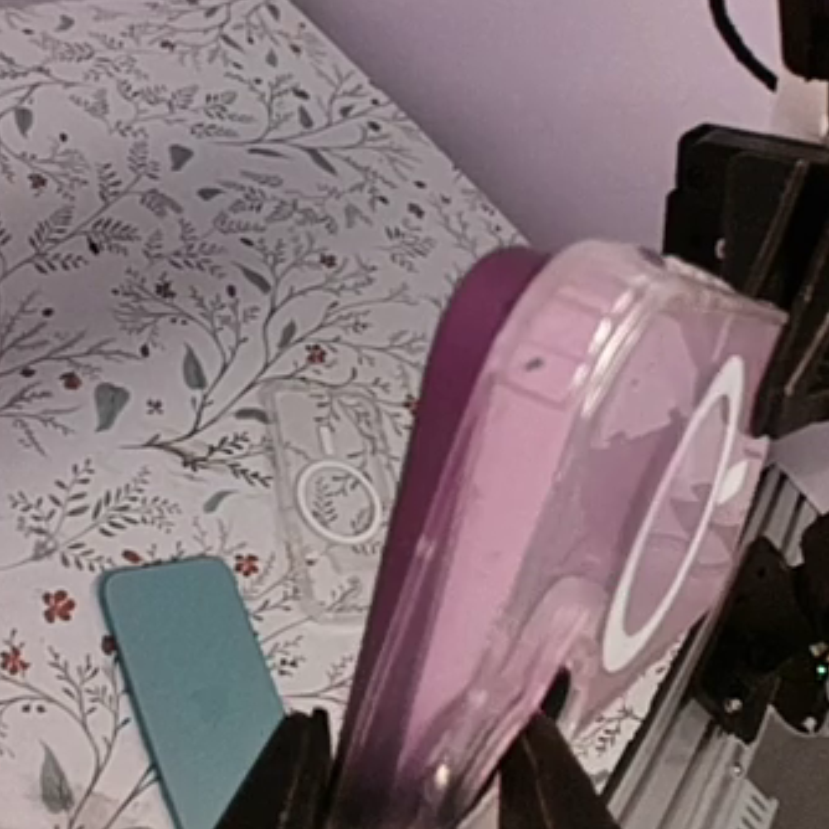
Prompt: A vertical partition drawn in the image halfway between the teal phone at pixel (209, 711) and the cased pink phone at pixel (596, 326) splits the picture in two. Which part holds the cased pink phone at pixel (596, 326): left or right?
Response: right

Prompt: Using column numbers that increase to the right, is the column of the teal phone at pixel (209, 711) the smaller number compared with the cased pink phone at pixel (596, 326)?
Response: yes

